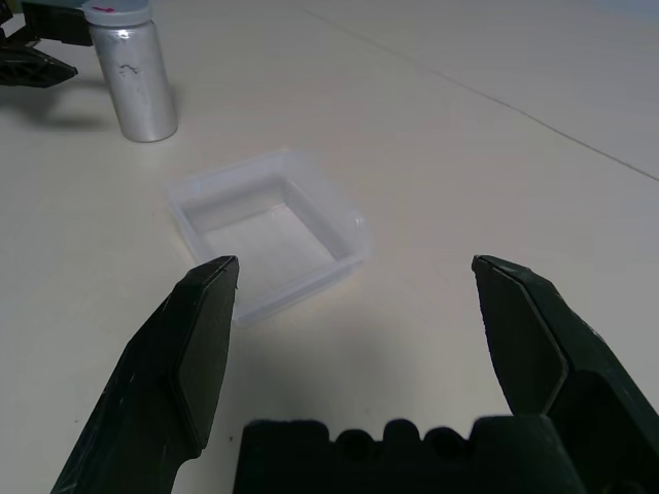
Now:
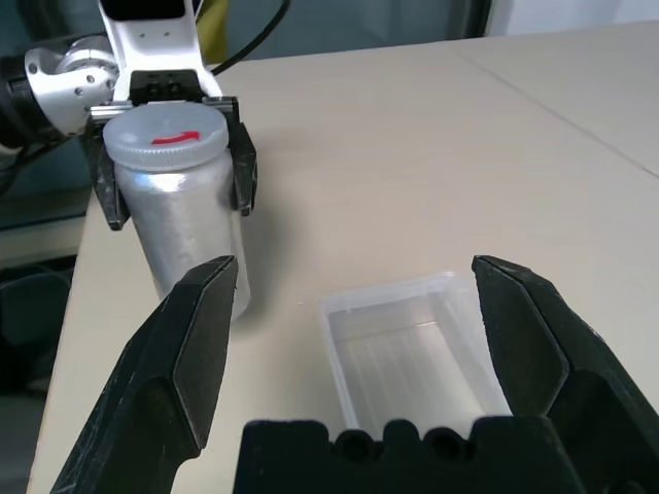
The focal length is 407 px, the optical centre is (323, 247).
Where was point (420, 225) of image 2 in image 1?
[261, 130]
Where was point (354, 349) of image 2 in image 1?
[213, 238]
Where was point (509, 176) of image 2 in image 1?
[337, 81]
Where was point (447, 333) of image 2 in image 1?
[298, 208]
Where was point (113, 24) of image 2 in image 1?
out of view
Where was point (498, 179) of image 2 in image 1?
[328, 84]
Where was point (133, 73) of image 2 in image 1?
out of view
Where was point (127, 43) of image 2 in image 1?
out of view
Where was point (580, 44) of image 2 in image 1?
out of view
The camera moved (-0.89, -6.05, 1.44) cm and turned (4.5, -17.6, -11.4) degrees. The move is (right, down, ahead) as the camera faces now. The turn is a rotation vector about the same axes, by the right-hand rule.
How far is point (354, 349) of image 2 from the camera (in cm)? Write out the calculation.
Same point in image 1: (213, 238)
Lens distortion: small
With the camera's turn undone = (213, 238) rotated by (-4.5, 17.6, 11.4) degrees = (341, 261)
Parallax in y = 261 - 349 = -88 px
Pixels from centre = 261 - 247 = 14 px
Depth = (focal length * move down - pixels from centre * move ahead) / parallax = (407 * (-6.05) - 14 * 1.44) / (-88) = (-2462.35 - 20.16) / (-88) = -2482.51 / (-88) = 28.2 cm
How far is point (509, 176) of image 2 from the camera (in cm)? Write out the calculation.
Same point in image 1: (337, 81)
Lens distortion: small
With the camera's turn undone = (337, 81) rotated by (-4.5, 17.6, 11.4) degrees = (496, 126)
Parallax in y = 126 - 176 = -50 px
Pixels from centre = 126 - 247 = -121 px
Depth = (focal length * move down - pixels from centre * move ahead) / parallax = (407 * (-6.05) - (-121) * 1.44) / (-50) = (-2462.35 - (-174.24)) / (-50) = -2288.11 / (-50) = 45.8 cm
